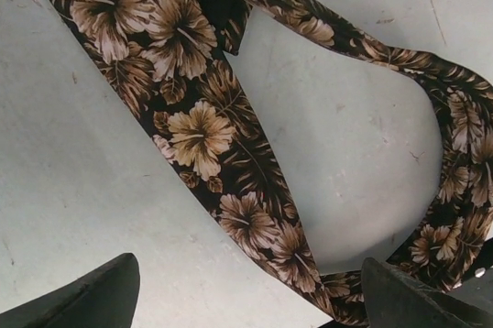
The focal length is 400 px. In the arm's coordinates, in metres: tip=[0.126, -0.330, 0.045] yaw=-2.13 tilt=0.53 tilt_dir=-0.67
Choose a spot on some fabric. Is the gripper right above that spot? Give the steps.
Fabric: pixel (154, 43)
Where the gripper would land: (243, 242)
Offset right in the image ~ -0.032 m
Offset up in the image ~ 0.079 m
Image right, in the arm's axes = (cos(yaw), sin(yaw)) = (cos(-2.13), sin(-2.13)) = (-0.531, -0.848)
Image up, in the arm's axes = (-sin(yaw), cos(yaw)) = (0.848, -0.531)
Move = offset right * image right + offset up * image up = -0.032 * (-0.531, -0.848) + 0.079 * (0.848, -0.531) = (0.084, -0.015) m
New position = tip + move = (0.126, -0.330) + (0.084, -0.015) = (0.210, -0.345) m
Distance to move = sqrt(0.084**2 + (-0.015)**2) = 0.085 m
Lined up (within 0.02 m)? 0.085 >= 0.02, so no
